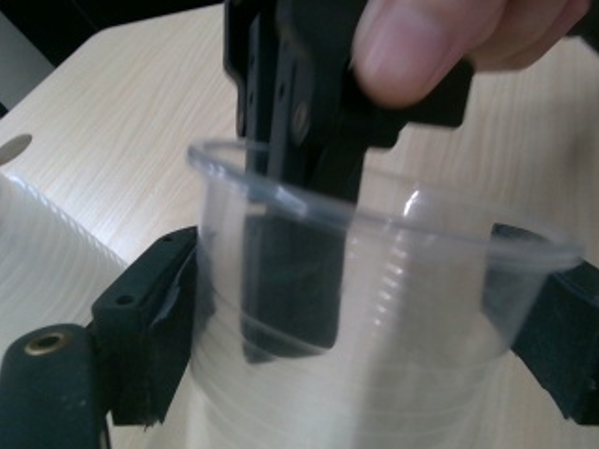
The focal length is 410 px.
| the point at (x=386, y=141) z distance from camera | 8.0 cm |
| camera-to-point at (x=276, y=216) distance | 6.7 cm |
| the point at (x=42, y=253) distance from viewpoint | 15.3 cm |
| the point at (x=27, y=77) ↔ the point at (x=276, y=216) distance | 191.8 cm |
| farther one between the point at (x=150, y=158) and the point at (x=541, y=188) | the point at (x=150, y=158) |
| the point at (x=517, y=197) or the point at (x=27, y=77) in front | the point at (x=517, y=197) |
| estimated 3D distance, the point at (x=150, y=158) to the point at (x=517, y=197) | 26.0 cm |
